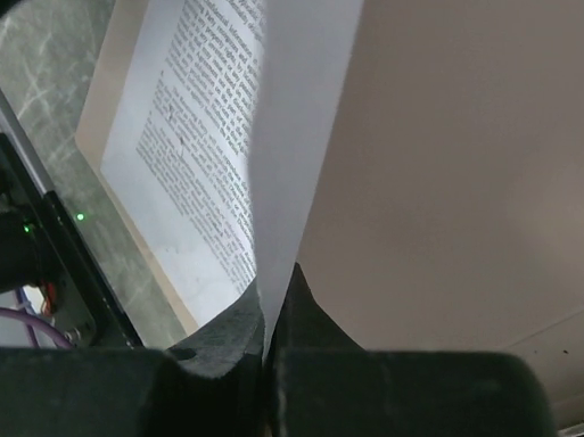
Looking at this photo, is the spot at pixel (203, 124) farther from the camera than the spot at pixel (141, 266)? Yes or no?
no
Tell me the distance between the camera and the spot at pixel (580, 186).
0.117 m.
Which is nearest the camera out of the spot at pixel (179, 312) and the spot at pixel (257, 88)?
the spot at pixel (257, 88)
Say the depth of the spot at pixel (136, 318).
0.306 m.
Estimate depth: the spot at pixel (163, 139).
It's about 0.236 m away.
Between the spot at pixel (163, 139) and the spot at pixel (141, 266), what's the distance?
It's about 0.092 m.
How much distance lies between the spot at pixel (136, 318) and the spot at pixel (580, 186), point to point?
~0.274 m
